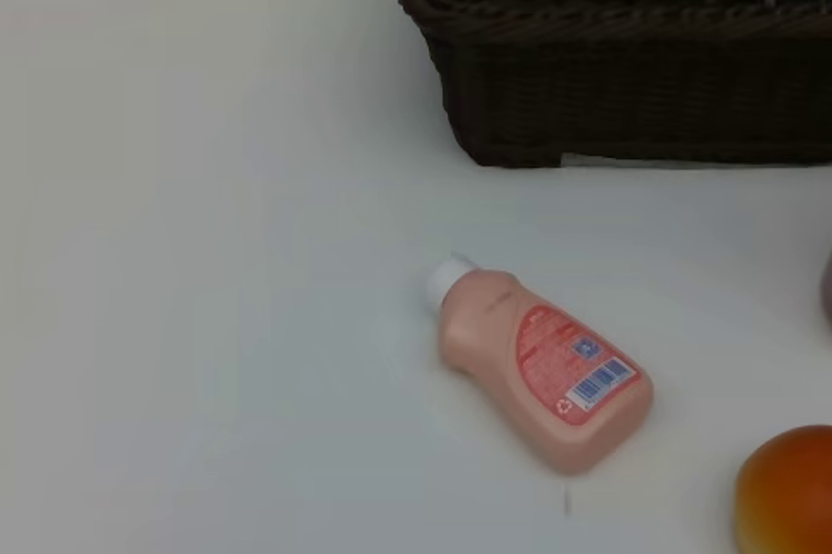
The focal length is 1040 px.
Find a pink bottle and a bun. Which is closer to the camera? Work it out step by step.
Pink bottle: at (570, 391), depth: about 40.7 cm
Bun: at (829, 503), depth: about 36.5 cm
Comparison: 36.5 < 40.7
Closer: bun
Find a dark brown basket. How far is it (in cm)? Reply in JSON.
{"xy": [592, 57], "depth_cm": 46.4}
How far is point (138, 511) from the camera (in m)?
0.414
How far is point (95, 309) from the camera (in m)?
0.476
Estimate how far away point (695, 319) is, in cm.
47.2
